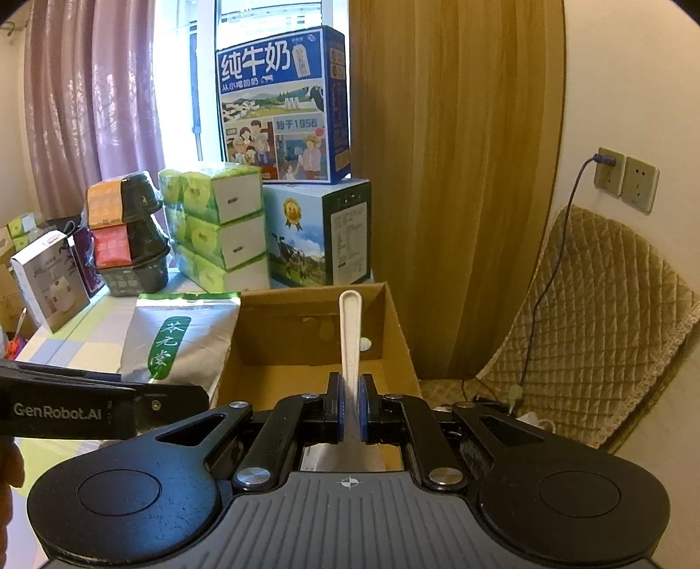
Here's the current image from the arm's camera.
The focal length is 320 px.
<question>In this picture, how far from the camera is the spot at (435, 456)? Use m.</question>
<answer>It's about 0.062 m away.</answer>
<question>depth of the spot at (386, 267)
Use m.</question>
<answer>Roughly 0.756 m.</answer>
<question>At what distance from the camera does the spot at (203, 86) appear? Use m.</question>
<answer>1.589 m or so.</answer>
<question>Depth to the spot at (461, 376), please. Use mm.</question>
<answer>984 mm.</answer>
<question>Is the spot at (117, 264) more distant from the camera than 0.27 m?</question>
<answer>yes</answer>
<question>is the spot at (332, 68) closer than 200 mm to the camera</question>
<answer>no</answer>
